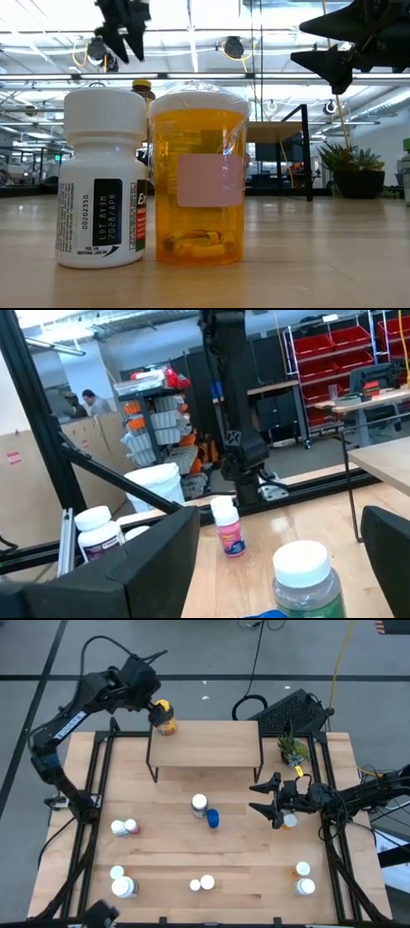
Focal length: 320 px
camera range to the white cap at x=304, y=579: 0.26 m
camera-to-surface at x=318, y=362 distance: 4.23 m
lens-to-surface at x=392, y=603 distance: 0.08 m
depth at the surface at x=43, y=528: 2.52 m
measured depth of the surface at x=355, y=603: 0.35 m
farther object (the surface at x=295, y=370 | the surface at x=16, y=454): the surface at x=295, y=370
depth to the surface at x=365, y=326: 4.16 m
